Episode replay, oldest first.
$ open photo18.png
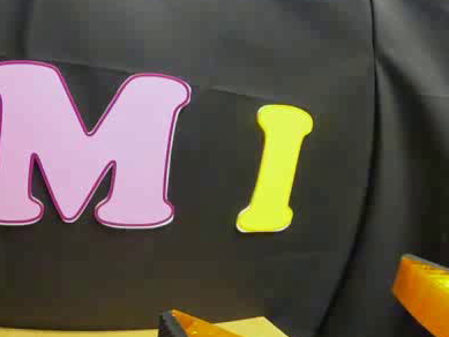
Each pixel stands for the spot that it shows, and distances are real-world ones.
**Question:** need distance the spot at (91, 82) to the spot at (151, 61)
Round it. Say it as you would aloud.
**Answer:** twelve centimetres

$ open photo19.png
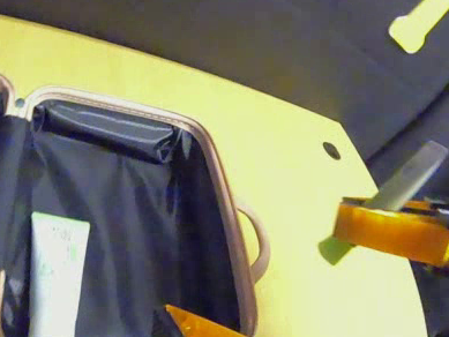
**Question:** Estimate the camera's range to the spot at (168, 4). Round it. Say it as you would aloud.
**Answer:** fifty centimetres

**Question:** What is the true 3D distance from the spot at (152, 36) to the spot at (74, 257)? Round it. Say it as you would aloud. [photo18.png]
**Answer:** forty-eight centimetres

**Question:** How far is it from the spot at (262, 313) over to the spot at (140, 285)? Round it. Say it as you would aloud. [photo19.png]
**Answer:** seventeen centimetres

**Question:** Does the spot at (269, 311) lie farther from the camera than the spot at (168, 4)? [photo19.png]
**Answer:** no

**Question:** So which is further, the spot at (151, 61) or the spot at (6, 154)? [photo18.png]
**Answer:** the spot at (151, 61)

